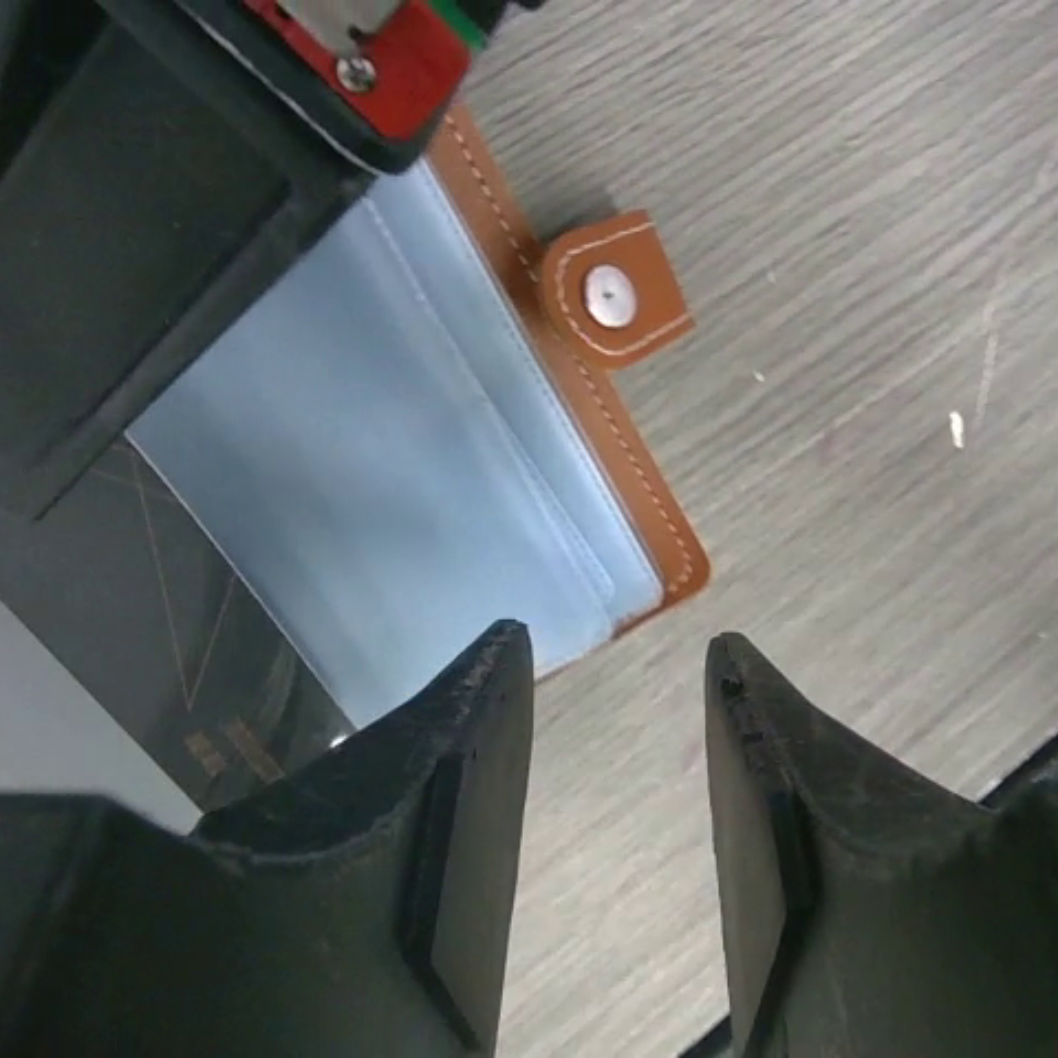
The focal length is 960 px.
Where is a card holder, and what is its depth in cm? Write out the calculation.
Pixel: (400, 452)
Edges: (261, 596), (670, 278)
Size in the image = √((670 - 261)² + (596 - 278)²) = 518 px
Real size ≈ 8.4 cm
Distance from the camera = focal length × real size / size in the image = 960 × 8.4 / 518 = 15.6 cm
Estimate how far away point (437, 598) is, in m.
0.162
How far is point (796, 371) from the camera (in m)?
0.193
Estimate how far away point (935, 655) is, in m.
0.229
